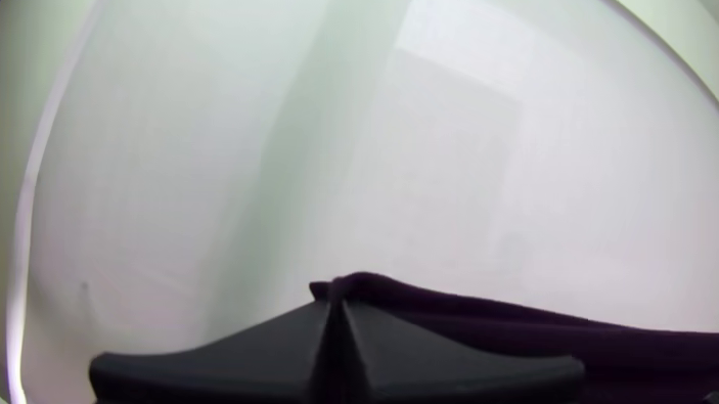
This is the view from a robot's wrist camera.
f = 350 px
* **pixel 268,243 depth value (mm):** 510
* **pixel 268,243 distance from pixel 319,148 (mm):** 161
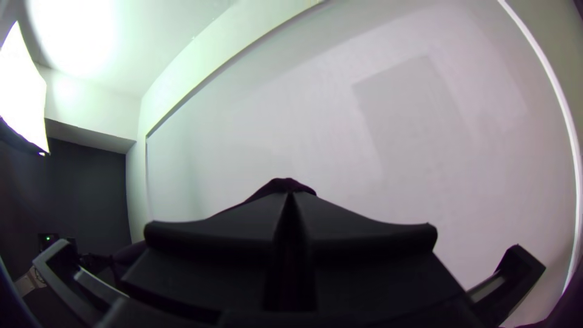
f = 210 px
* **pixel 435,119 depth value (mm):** 421
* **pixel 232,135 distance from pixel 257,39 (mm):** 398
